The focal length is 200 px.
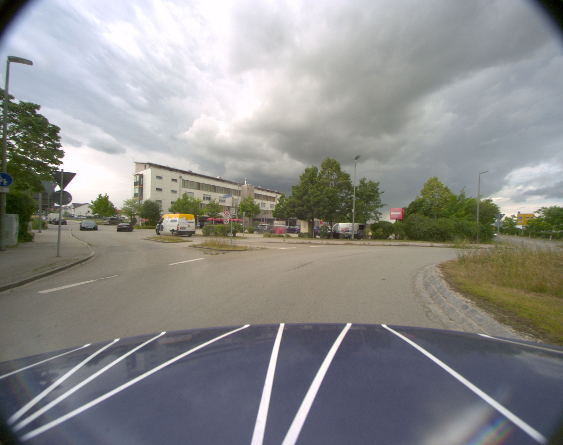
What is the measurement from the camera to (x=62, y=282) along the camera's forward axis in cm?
543

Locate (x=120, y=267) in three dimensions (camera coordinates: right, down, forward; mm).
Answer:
(-5976, 1570, 7275)

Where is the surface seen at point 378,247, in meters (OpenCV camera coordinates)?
(7.86, 1.86, 16.15)

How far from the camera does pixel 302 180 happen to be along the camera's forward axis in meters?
21.8

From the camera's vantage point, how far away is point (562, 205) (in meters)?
44.0

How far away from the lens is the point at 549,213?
39.5 meters

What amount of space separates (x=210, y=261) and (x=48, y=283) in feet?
15.0

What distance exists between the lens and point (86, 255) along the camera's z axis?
31.4ft

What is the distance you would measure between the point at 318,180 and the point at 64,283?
19.3 metres

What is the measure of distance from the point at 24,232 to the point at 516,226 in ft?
376

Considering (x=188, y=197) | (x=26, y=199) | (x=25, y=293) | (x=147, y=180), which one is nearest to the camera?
(x=25, y=293)

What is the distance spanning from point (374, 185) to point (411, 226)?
6102mm

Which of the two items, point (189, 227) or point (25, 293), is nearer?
point (25, 293)

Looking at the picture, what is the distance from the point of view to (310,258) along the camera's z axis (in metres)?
9.98

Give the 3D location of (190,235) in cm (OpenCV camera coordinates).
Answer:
(-997, 115, 2131)

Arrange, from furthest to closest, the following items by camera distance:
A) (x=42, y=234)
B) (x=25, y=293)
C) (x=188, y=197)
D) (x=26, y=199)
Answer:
1. (x=188, y=197)
2. (x=42, y=234)
3. (x=26, y=199)
4. (x=25, y=293)

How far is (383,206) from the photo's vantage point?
2207 cm

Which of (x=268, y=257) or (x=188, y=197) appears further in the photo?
(x=188, y=197)

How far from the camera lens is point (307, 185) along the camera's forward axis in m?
20.9

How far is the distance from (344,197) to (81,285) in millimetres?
22435

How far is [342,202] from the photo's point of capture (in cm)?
2098

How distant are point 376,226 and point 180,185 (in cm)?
4672

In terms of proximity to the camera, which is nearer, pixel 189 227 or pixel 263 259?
pixel 263 259
